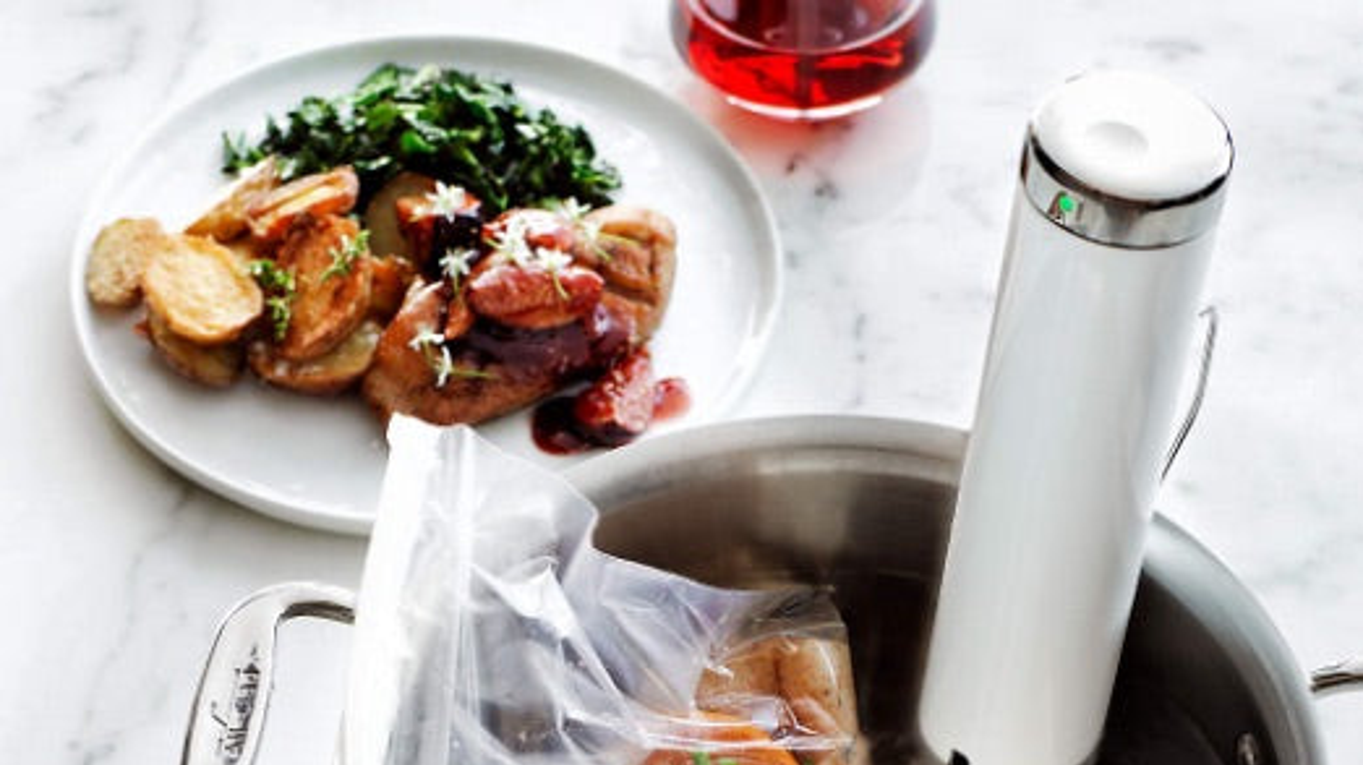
Query: Report the point-to-point distance between the green leafy vegetable at (x=432, y=139) and the cooked meat slice at (x=528, y=317). Roughly is fine.
Result: 93 mm
Query: Would you say the green leafy vegetable at (x=432, y=139) sits under 880 mm away from the camera?
Result: No
Query: Distance between the white plate at (x=343, y=429) and the spot at (x=612, y=84) please
Roughly is fine.
Result: 182 mm
